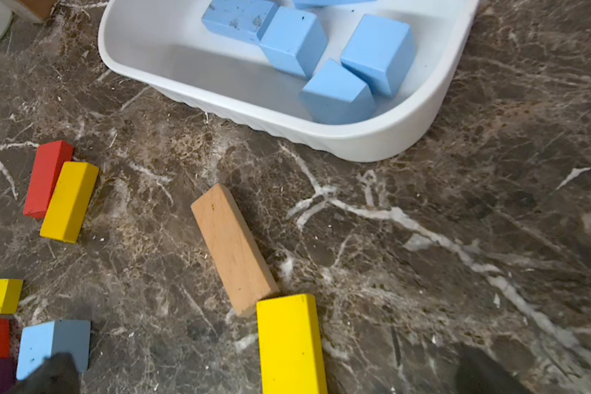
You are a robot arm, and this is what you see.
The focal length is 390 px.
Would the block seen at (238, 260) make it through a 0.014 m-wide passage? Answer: No
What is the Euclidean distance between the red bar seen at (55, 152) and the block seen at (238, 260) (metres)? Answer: 0.207 m
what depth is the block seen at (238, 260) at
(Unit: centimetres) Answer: 22.6 cm
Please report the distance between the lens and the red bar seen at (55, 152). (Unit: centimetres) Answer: 33.5 cm
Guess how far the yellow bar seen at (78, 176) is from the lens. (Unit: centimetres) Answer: 31.2 cm
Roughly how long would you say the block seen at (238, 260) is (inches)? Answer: 2.9 in
